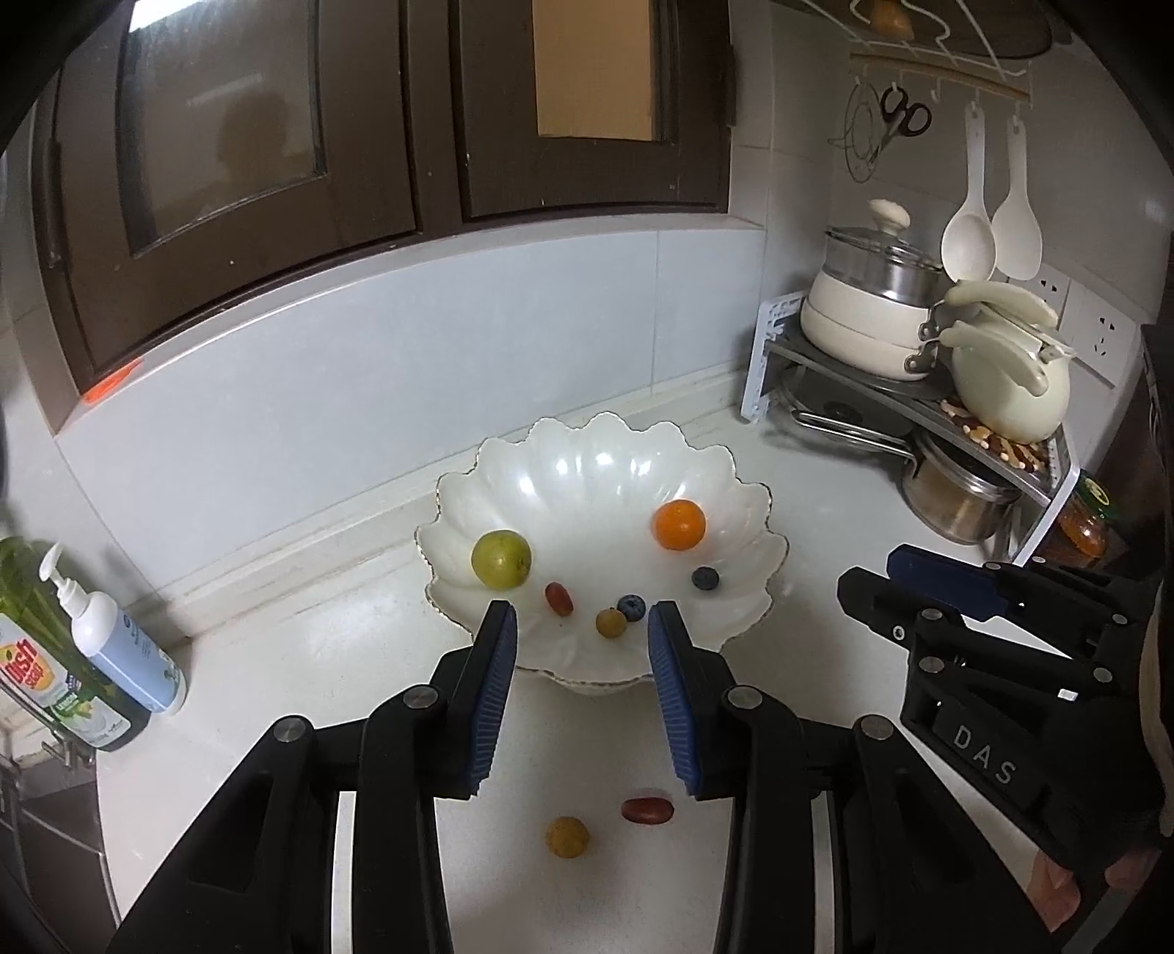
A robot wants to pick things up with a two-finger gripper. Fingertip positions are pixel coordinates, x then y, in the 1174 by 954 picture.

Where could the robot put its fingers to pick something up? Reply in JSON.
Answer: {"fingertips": [[534, 856], [600, 820]]}

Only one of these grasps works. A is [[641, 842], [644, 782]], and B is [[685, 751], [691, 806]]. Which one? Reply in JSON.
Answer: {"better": "A", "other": "misses"}

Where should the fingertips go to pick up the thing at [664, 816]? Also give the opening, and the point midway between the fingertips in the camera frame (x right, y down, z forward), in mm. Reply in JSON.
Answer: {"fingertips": [[646, 784], [647, 841]], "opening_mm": 40, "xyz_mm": [41, 199, 233]}

